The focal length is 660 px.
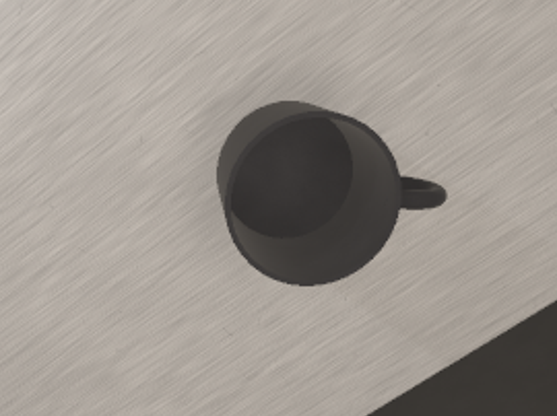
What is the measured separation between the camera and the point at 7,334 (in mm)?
434

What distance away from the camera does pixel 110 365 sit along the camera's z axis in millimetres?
448

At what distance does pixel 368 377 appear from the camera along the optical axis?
476 mm

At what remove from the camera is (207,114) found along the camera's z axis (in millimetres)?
424
